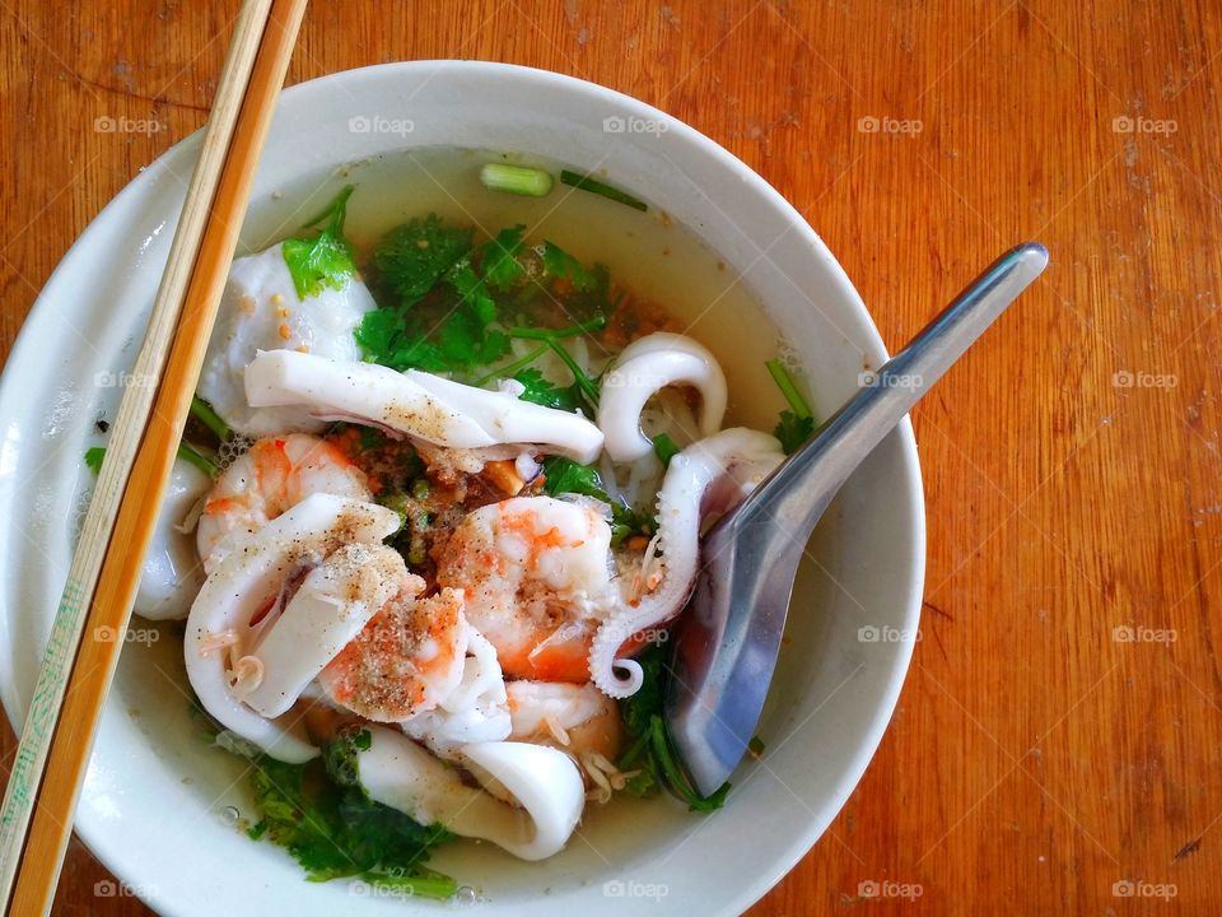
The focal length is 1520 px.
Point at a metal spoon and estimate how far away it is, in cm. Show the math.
Position in the image: (784, 529)
Edge pixels: (670, 731), (1029, 242)
Apparent size = √((1029 − 670)² + (731 − 242)²) = 607 px
Real size ≈ 12.3 cm
Distance = focal length × real size ÷ apparent size = 1520 × 12.3 ÷ 607 = 30.8 cm
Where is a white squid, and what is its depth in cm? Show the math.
Position in the image: (416, 404)
Edge pixels: (246, 371), (602, 440)
Apparent size = √((602 − 246)² + (440 − 371)²) = 363 px
Real size ≈ 7.3 cm
Distance = focal length × real size ÷ apparent size = 1520 × 7.3 ÷ 363 = 30.6 cm
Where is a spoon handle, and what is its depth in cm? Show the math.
Position in the image: (889, 395)
Edge pixels: (738, 522), (1039, 245)
Apparent size = √((1039 − 738)² + (522 − 245)²) = 409 px
Real size ≈ 7.9 cm
Distance = focal length × real size ÷ apparent size = 1520 × 7.9 ÷ 409 = 29.4 cm
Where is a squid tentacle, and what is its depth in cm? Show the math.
Position in the image: (681, 541)
Edge pixels: (600, 687), (745, 429)
Apparent size = √((745 − 600)² + (687 − 429)²) = 296 px
Real size ≈ 6.1 cm
Distance = focal length × real size ÷ apparent size = 1520 × 6.1 ÷ 296 = 31.3 cm
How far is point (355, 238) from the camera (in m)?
0.334
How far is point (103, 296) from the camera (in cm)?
29.4
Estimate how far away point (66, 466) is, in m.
0.301
